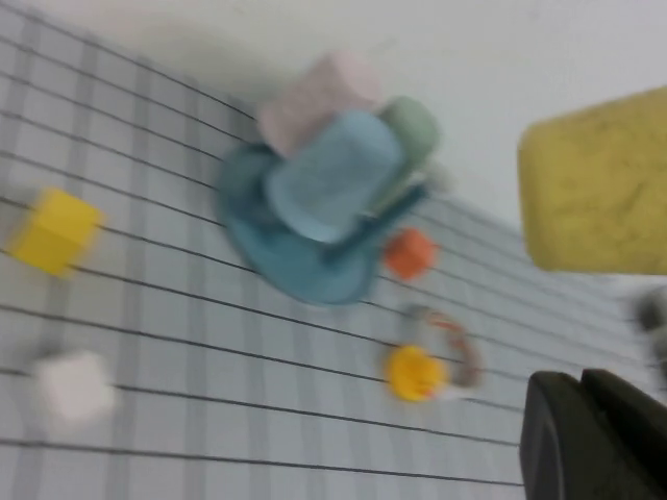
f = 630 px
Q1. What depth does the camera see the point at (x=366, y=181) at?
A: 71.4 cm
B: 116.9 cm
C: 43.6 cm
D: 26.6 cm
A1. C

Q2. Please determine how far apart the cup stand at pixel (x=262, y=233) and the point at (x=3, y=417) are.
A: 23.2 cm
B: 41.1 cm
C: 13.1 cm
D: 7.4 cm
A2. A

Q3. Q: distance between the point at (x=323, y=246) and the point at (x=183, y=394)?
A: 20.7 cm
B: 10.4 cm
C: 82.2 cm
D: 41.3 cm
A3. A

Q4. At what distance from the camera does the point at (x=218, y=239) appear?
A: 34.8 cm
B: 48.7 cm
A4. B

